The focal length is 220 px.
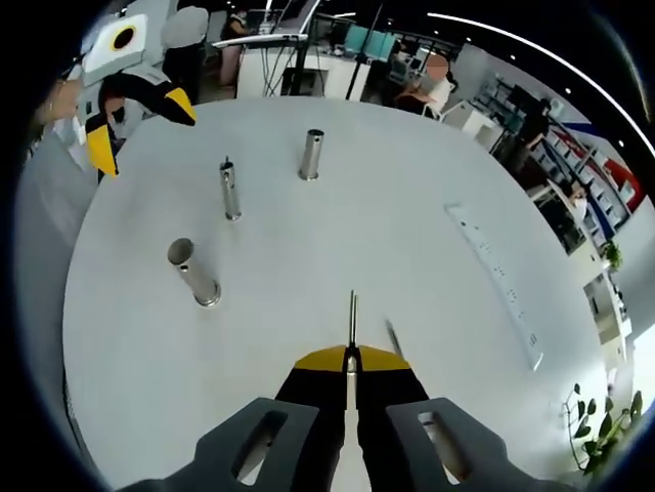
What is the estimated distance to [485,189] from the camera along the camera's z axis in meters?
0.432

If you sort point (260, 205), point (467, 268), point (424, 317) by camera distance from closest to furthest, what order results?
point (424, 317) → point (260, 205) → point (467, 268)

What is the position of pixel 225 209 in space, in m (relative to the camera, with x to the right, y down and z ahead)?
(-0.128, -0.045, 0.213)

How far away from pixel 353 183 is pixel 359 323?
189 millimetres

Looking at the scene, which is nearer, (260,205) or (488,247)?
(260,205)

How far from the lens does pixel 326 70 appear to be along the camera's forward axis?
1.460 metres

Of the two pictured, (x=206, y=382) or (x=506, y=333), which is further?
(x=506, y=333)

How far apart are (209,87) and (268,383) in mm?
4120

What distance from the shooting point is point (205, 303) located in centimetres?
15.4

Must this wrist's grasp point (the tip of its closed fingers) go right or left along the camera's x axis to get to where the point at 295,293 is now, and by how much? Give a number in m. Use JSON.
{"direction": "left", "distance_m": 0.044}

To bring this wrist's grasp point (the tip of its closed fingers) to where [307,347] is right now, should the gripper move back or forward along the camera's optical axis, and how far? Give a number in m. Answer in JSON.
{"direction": "forward", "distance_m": 0.035}

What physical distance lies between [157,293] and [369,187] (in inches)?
11.41

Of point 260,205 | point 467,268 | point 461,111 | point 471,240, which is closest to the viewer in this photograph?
point 260,205

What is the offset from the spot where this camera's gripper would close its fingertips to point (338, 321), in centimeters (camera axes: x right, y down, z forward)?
(-0.6, -0.1, 5.4)

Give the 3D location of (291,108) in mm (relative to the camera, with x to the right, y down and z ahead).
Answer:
(-114, -324, 408)

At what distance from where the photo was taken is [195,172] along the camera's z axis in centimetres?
23.4

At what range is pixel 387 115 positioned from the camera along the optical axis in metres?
0.525

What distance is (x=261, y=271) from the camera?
187mm

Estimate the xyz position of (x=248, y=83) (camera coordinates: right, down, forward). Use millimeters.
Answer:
(-774, -1385, 1279)

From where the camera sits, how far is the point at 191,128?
11.61 inches

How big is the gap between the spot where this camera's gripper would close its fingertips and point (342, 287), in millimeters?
78

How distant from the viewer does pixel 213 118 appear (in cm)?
32.6

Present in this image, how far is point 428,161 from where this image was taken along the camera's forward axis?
40.6cm

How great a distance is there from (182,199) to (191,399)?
0.217 m

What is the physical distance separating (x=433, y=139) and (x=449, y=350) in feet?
1.778

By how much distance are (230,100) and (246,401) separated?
0.591 m

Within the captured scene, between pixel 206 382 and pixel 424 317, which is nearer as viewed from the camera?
pixel 206 382
